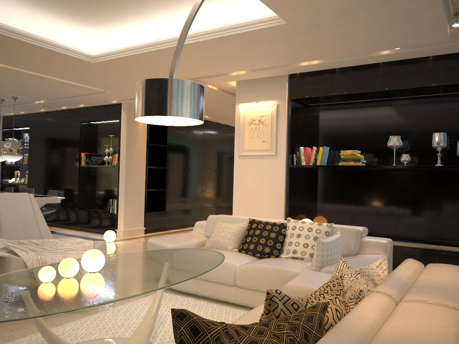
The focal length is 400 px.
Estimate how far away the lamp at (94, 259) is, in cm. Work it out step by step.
Opposite edges: (80, 260), (105, 260)
Actual span ≈ 15.3 cm
Span in pixels = 105 − 80 = 25 px
Depth = focal length × actual span ÷ span in pixels = 400 × 15.3 ÷ 25 = 244.8 cm
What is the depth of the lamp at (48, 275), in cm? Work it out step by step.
Opposite edges: (38, 274), (56, 274)
Actual span ≈ 10.1 cm
Span in pixels = 56 − 38 = 18 px
Depth = focal length × actual span ÷ span in pixels = 400 × 10.1 ÷ 18 = 224.4 cm
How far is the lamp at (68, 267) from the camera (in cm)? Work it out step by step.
Opposite edges: (58, 267), (79, 267)
Actual span ≈ 12.7 cm
Span in pixels = 79 − 58 = 21 px
Depth = focal length × actual span ÷ span in pixels = 400 × 12.7 ÷ 21 = 241.9 cm
